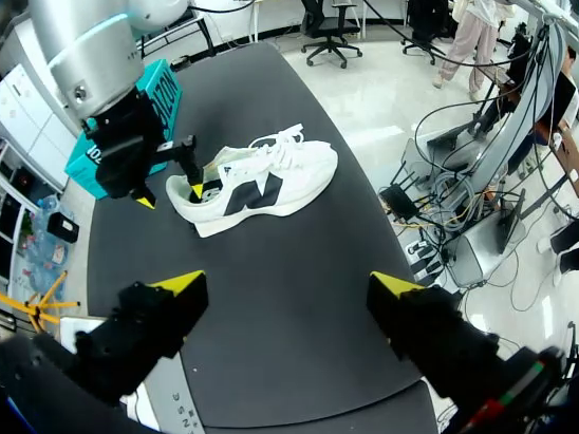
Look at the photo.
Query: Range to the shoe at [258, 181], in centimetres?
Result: About 32.6 centimetres
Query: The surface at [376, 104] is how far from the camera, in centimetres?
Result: About 153.8 centimetres
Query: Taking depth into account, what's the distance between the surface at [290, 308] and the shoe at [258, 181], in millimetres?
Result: About 199 millimetres
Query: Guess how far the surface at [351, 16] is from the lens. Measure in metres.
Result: About 2.067 metres
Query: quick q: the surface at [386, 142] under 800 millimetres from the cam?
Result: No
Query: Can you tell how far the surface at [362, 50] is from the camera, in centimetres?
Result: About 198.6 centimetres
